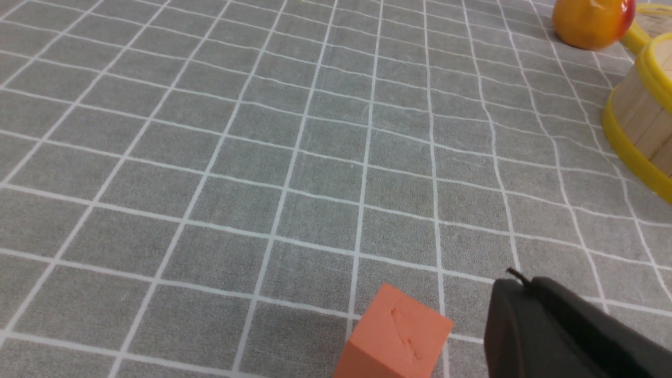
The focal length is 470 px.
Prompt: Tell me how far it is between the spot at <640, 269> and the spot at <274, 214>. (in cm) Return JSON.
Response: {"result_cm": 23.5}

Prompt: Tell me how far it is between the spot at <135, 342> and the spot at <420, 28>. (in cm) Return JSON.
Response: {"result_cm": 40.0}

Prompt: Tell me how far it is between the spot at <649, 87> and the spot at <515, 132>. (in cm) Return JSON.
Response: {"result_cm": 10.5}

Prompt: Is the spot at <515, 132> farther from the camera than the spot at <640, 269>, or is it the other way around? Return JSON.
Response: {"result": "spot at <515, 132>"}

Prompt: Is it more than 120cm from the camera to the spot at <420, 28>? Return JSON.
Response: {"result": false}

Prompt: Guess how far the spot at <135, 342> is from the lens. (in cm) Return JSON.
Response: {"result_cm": 20.9}

